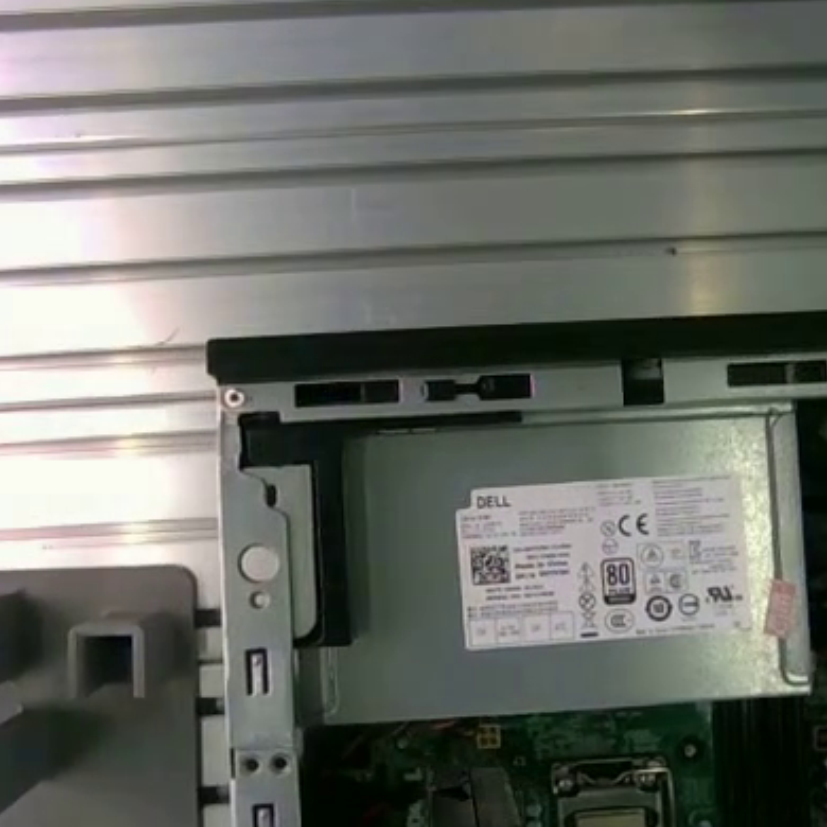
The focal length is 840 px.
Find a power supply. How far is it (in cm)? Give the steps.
Position in the image: (569, 567)
Opposite edges: (532, 398), (550, 709)
Apparent size = sqrt((550 - 532)^2 + (709 - 398)^2) = 312 px
Physical size ≈ 8.2 cm
Distance from the camera = focal length * physical size / apparent size = 840 * 8.2 / 312 = 22.1 cm
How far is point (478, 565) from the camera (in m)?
0.222
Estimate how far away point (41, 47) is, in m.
0.384
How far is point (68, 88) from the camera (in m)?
0.384
